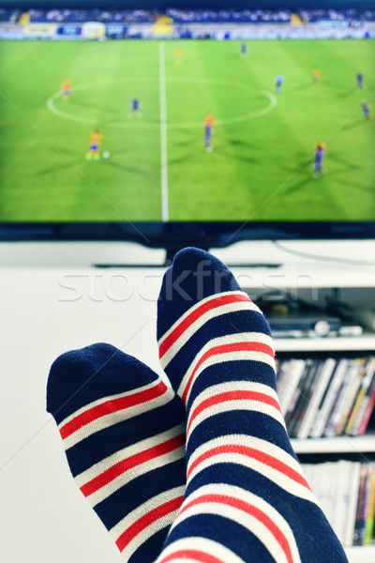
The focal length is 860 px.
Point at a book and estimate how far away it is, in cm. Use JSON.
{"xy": [343, 501], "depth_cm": 192.4}
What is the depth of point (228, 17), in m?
1.971
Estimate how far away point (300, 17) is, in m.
1.978
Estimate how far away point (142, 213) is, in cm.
199.5
